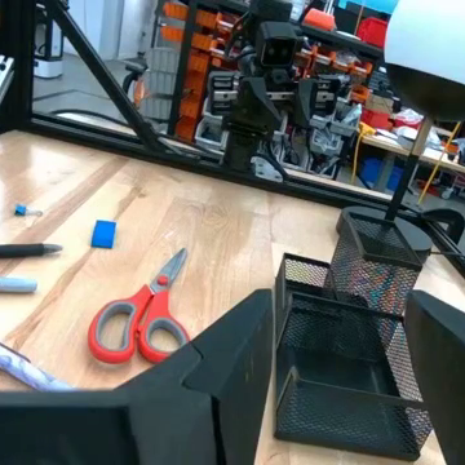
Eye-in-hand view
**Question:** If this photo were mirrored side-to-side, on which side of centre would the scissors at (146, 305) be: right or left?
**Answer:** right

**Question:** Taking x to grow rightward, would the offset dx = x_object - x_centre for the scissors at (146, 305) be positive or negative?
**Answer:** negative

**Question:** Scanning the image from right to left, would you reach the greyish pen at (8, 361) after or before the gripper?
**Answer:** after

